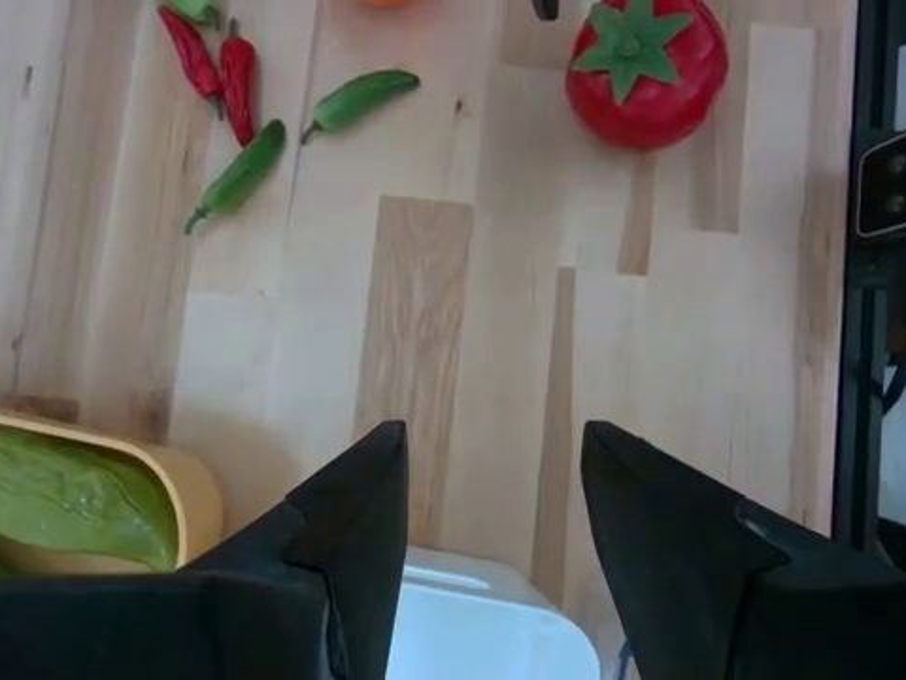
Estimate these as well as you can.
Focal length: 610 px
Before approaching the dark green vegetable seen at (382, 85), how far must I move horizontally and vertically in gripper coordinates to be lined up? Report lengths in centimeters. Go 3.9 centimeters left and 7.3 centimeters up.
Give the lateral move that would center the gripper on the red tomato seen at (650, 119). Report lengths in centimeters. 7.6 centimeters right or so.
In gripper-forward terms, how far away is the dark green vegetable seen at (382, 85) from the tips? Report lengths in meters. 0.223 meters along the approach axis.
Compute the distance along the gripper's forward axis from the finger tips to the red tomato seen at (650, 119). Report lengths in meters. 0.173 meters ahead.
